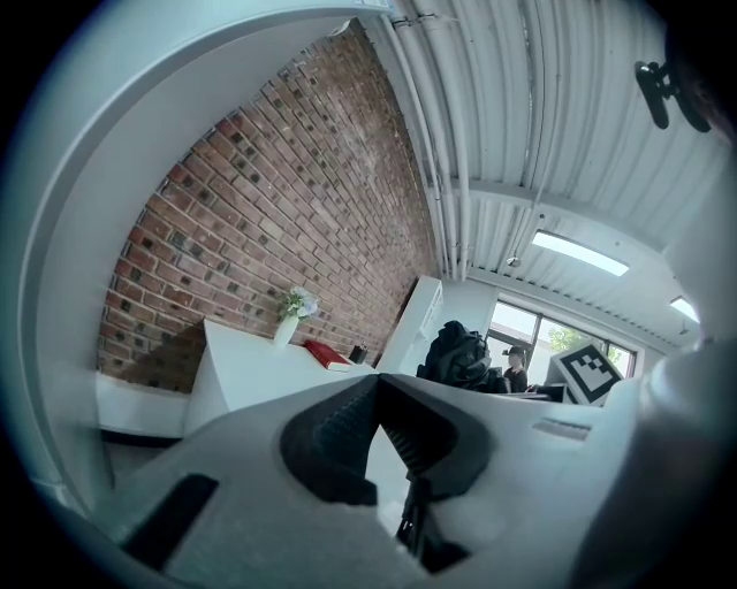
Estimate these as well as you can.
Input: Calculate the distance from the surface at (499, 247) to the surface at (323, 146).
Output: 108 inches
Input: Between the surface at (499, 247) and the surface at (323, 146), what's closest to the camera?
Output: The surface at (323, 146)
Input: Which one is closer to the lens, the surface at (491, 226) or the surface at (390, 140), in this image?
Output: The surface at (390, 140)
Input: Now determine: the surface at (325, 331) or the surface at (297, 281), which is farther from the camera?
Output: The surface at (325, 331)
Input: Could you check if the surface at (323, 335) is closer to the camera than 80 inches?
Output: Yep
Input: Estimate, in the real 3D scene, the distance from the surface at (297, 281) to the surface at (390, 140).
Output: 47 inches
